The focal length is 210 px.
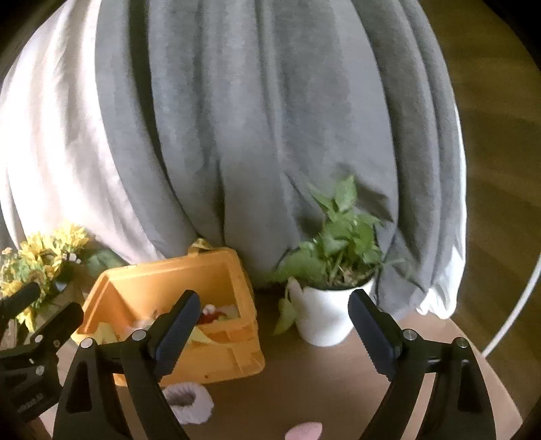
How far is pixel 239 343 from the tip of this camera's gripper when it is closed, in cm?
14.6

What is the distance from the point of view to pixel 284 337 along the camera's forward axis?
35.6 cm

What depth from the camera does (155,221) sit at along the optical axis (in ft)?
1.121

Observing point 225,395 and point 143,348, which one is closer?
point 143,348

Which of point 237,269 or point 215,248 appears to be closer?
point 237,269

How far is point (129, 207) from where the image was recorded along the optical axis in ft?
1.269

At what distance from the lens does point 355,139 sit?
27.6cm

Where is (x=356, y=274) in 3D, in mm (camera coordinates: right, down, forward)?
(124, 62, 293)

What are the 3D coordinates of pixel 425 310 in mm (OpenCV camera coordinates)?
(338, 171, 348)

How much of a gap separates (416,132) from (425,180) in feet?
0.233

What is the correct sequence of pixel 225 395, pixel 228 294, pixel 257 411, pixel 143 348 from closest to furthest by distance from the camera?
1. pixel 143 348
2. pixel 257 411
3. pixel 225 395
4. pixel 228 294

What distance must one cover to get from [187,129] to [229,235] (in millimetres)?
201

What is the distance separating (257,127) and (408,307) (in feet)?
1.396

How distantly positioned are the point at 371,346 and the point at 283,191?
0.339 m

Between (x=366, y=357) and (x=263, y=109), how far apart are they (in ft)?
1.428

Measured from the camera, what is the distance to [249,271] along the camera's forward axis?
41.3cm

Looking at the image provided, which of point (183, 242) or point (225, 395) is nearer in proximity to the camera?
point (225, 395)

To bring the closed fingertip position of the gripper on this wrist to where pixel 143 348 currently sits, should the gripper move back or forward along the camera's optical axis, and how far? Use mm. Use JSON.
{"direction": "back", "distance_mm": 70}

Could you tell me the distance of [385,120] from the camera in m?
0.250

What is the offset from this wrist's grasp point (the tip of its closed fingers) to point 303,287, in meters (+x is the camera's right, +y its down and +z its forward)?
(0.039, 0.036, 0.138)

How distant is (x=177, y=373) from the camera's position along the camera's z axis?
250mm

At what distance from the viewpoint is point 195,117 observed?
0.287m

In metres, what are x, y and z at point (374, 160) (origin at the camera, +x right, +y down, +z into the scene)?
(0.156, -0.111, 0.282)

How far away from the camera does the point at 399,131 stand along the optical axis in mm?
248

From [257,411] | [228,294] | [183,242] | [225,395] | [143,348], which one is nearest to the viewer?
[143,348]

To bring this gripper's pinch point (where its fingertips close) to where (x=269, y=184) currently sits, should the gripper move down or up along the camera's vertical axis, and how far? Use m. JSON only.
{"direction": "up", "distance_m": 0.112}

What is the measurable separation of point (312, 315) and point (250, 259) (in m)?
0.161
